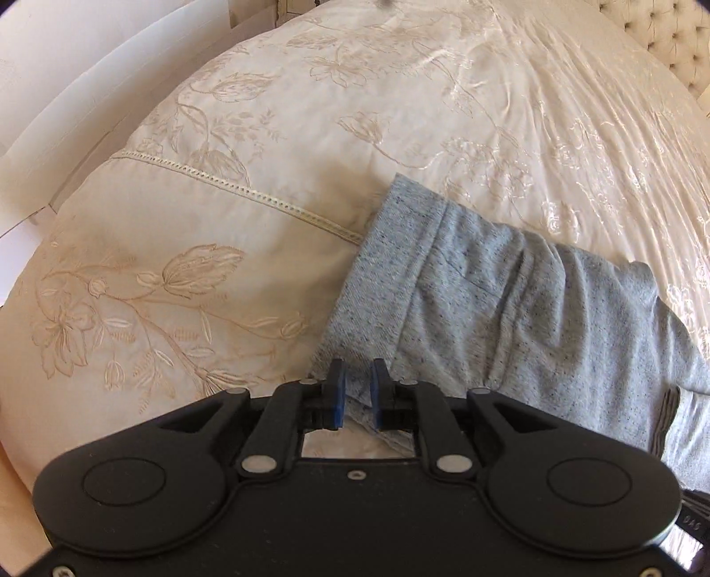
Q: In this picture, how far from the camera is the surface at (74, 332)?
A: The surface at (74, 332) sits about 164 millimetres away.
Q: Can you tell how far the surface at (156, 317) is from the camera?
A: 186 millimetres or so.
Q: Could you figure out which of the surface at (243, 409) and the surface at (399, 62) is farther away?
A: Farther: the surface at (399, 62)
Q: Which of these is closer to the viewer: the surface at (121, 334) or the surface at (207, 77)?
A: It looks like the surface at (121, 334) is nearer.
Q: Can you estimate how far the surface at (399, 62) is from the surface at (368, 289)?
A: Roughly 304 millimetres.
